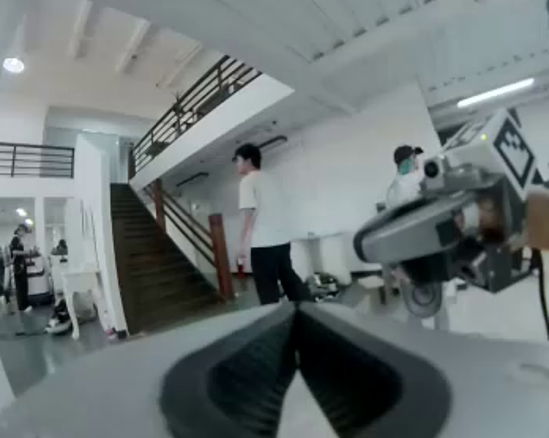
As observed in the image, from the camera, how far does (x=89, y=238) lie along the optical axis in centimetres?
265.3

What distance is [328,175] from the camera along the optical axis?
3.401 m

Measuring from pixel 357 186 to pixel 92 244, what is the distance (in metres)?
3.568

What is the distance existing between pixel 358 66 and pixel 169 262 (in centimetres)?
407.5

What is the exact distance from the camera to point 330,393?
90 millimetres

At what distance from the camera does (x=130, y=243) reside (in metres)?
3.777

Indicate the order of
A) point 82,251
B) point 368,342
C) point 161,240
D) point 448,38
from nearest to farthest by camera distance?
point 368,342, point 448,38, point 82,251, point 161,240

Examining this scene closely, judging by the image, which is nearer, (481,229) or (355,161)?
(481,229)

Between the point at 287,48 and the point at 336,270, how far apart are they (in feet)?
9.321

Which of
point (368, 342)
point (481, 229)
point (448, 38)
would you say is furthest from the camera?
point (448, 38)

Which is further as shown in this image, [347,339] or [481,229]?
[481,229]

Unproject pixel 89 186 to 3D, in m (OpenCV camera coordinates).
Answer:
(-2.300, -0.339, 2.518)

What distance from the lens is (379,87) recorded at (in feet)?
9.814

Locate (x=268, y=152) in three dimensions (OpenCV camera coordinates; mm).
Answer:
(-98, -1143, 3928)

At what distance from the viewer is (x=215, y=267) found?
3.665 m

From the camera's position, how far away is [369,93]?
305.0cm

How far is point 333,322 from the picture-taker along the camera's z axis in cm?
9.6

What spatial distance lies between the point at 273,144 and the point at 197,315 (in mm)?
2844

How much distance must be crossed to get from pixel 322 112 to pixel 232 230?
259.6 cm

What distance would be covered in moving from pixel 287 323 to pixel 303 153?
367.8 centimetres

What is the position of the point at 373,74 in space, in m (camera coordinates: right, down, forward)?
(1.368, -1.977, 2.752)

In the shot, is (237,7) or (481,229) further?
(237,7)

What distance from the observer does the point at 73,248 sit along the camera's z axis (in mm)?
3290
